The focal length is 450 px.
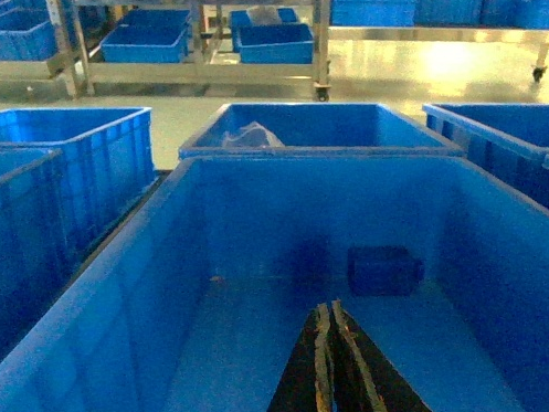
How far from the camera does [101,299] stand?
0.25 m

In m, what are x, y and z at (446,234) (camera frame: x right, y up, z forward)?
(0.204, -0.034, 0.518)

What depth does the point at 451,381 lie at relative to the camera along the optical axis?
39.6 cm

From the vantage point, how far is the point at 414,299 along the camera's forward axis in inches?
20.23

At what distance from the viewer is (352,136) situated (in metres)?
0.98

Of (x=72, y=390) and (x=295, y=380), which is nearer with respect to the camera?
(x=295, y=380)

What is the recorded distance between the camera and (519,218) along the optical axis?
0.37 meters

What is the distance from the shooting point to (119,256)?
0.918 ft

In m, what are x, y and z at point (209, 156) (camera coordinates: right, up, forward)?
(-0.077, 0.059, 0.533)

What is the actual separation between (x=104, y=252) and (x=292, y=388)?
0.24 metres

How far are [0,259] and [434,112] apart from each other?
79.1 centimetres

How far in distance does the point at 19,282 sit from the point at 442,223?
0.48 meters

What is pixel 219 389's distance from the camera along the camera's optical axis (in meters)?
0.40

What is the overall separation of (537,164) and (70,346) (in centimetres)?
54.8

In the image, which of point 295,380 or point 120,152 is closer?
point 295,380

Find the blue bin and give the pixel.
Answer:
(254, 166)

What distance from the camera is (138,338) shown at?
0.30 metres

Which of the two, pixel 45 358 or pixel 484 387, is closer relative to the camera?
pixel 45 358
